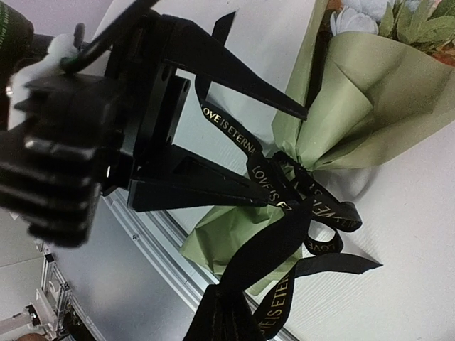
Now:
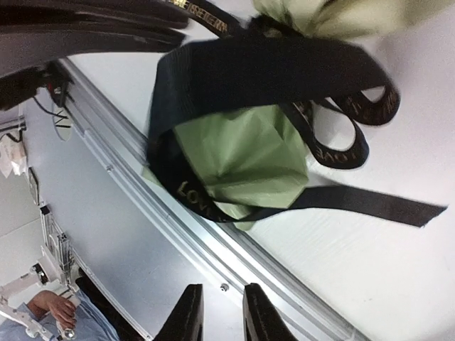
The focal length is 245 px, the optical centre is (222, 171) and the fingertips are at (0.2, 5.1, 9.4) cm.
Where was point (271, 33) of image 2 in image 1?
[287, 168]
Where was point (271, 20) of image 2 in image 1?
[287, 157]
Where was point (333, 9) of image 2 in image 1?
[331, 158]
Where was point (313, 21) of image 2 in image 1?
[315, 164]
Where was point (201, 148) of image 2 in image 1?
[228, 237]
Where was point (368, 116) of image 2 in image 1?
[344, 224]
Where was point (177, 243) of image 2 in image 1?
[192, 303]
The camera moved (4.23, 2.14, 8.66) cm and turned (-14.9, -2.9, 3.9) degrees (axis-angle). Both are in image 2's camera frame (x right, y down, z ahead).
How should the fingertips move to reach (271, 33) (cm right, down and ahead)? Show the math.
In image 1: (287, 168)
Lens distortion: too large to triangulate
Depth by eye ~ 14.6 cm
Right of the camera ~ 3.3 cm
Down from the camera ~ -9.3 cm
From the fingertips = (right, down, depth) - fingertips = (3.3, -9.3, 14.6) - (0.2, 5.1, 9.4) = (3.1, -14.4, 5.2) cm
Between the fingers? no
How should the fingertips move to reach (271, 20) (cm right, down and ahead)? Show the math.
In image 1: (287, 157)
Lens distortion: too large to triangulate
Depth by eye ~ 14.5 cm
Right of the camera ~ 3.4 cm
Down from the camera ~ -10.3 cm
From the fingertips = (right, down, depth) - fingertips = (3.4, -10.3, 14.5) - (0.2, 5.1, 9.4) = (3.2, -15.4, 5.1) cm
Between the fingers? no
